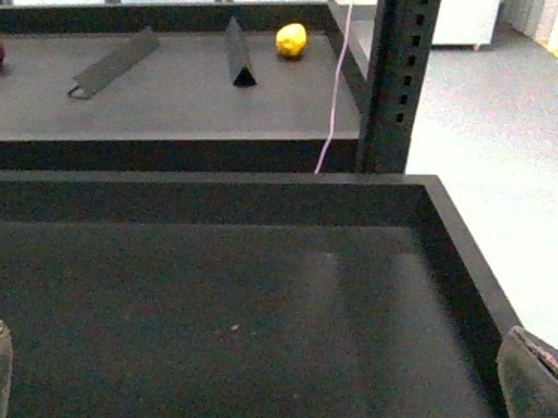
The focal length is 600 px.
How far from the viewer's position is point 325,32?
149.6cm

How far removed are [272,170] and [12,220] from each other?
1.258ft

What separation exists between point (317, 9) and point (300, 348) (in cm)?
107.0

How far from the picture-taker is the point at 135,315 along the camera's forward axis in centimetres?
65.9

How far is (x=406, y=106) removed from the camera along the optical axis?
78.8 cm

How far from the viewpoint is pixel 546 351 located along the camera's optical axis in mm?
95

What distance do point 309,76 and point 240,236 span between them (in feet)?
1.931

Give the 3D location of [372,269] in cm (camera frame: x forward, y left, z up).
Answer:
(75.9, -11.4, -7.5)

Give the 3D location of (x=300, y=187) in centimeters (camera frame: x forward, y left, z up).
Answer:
(80.1, -2.7, 2.9)

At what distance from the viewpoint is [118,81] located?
48.02 inches

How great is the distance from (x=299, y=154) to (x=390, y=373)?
0.380m

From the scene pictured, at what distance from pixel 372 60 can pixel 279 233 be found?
0.258m

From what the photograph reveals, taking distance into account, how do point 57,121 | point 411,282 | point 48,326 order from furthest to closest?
point 57,121
point 411,282
point 48,326

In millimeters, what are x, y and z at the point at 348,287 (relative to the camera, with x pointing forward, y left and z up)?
(726, -81, -94)

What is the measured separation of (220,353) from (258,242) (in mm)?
199

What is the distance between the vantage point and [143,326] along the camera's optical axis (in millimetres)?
647

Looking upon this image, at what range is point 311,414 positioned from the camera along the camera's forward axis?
569 millimetres

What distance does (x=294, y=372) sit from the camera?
0.612 metres

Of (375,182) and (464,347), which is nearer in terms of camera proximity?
(464,347)

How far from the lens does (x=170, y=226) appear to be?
0.806 metres

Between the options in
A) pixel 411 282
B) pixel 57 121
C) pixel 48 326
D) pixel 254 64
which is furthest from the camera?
pixel 254 64

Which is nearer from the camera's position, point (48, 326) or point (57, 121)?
point (48, 326)
